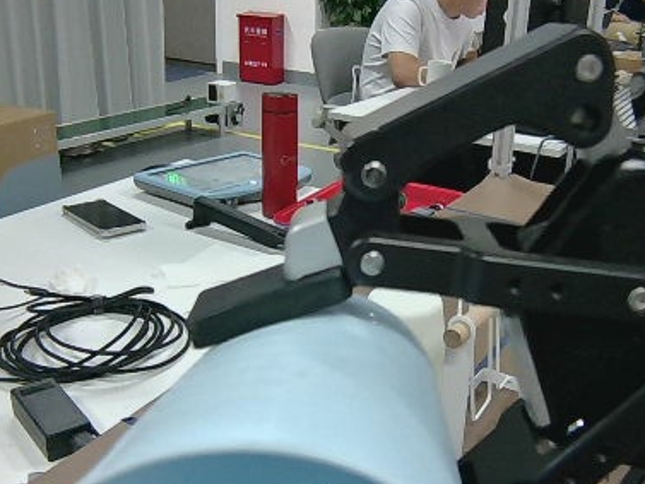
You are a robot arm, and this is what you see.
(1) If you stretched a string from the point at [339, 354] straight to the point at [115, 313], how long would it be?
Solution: approx. 945 mm
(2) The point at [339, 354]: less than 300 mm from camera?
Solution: yes
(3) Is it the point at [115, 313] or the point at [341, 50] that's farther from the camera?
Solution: the point at [341, 50]
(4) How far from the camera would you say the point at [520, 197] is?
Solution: approx. 1343 mm
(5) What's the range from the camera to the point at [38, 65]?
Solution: approx. 4144 mm
